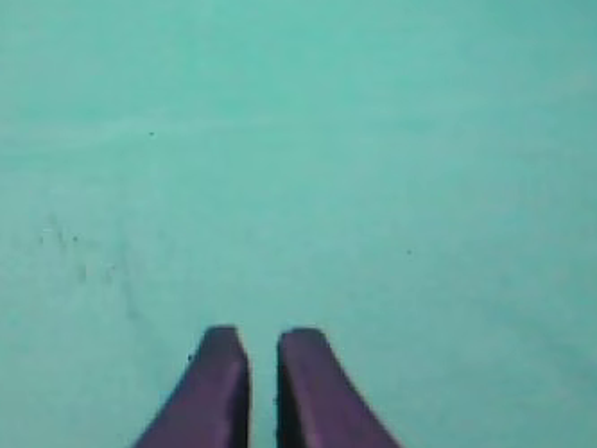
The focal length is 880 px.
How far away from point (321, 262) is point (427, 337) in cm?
5.1

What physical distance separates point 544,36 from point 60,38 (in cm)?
25.5

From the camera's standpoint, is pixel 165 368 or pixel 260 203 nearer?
pixel 165 368

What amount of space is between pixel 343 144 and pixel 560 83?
105 millimetres

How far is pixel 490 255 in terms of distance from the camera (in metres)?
0.329

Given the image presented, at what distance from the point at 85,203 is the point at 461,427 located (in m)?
0.180

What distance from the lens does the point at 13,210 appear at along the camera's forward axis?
14.57 inches

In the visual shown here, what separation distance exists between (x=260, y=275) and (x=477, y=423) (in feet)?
0.312

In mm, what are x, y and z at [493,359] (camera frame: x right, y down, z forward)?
(63, 43, 297)

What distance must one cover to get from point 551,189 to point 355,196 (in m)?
0.077

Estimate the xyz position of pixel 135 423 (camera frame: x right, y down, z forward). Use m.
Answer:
(-0.052, 0.063, 0.289)

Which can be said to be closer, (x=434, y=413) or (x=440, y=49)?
(x=434, y=413)

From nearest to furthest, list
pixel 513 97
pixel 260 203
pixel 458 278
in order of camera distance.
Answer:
pixel 458 278 < pixel 260 203 < pixel 513 97

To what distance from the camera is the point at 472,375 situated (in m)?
0.293

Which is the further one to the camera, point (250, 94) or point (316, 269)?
point (250, 94)

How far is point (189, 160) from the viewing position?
0.386 m

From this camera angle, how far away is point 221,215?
35.7cm

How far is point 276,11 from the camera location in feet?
1.556

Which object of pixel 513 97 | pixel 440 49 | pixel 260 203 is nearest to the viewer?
pixel 260 203

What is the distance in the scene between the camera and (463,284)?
0.320m

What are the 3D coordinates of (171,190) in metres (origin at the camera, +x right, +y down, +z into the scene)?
(-0.054, -0.014, 0.371)

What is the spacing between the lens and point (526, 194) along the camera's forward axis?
35.1 centimetres

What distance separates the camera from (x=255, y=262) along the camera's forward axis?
336mm
